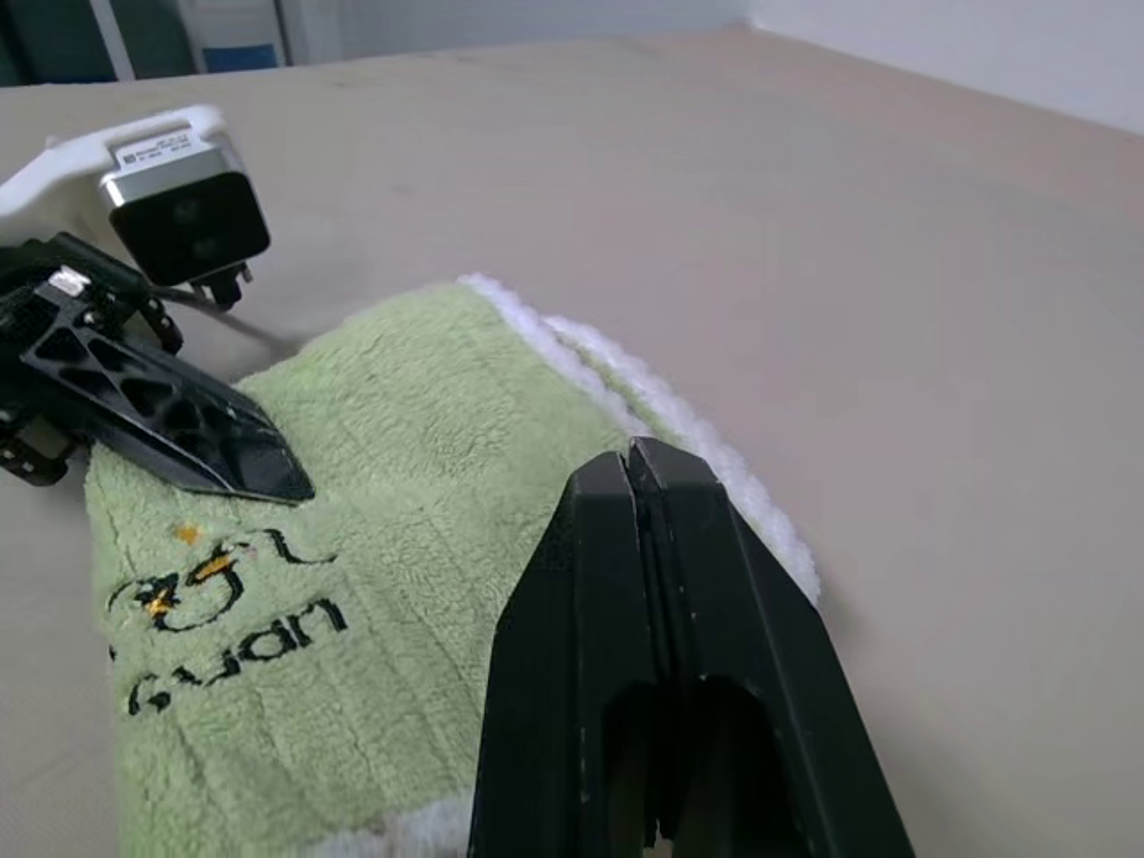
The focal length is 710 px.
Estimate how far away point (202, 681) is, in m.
0.12
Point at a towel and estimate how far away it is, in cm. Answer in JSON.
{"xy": [299, 647], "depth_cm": 11.9}
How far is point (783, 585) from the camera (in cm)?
6.8
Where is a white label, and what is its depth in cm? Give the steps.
Location: (176, 143)
Edges: (119, 161), (199, 138)
Size in pixels = √((199 - 119)² + (161 - 138)²) = 83 px
Physical size ≈ 2.3 cm
Distance from the camera = focal length × physical size / size in pixels = 710 × 2.3 / 83 = 19.7 cm
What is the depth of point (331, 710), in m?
0.11
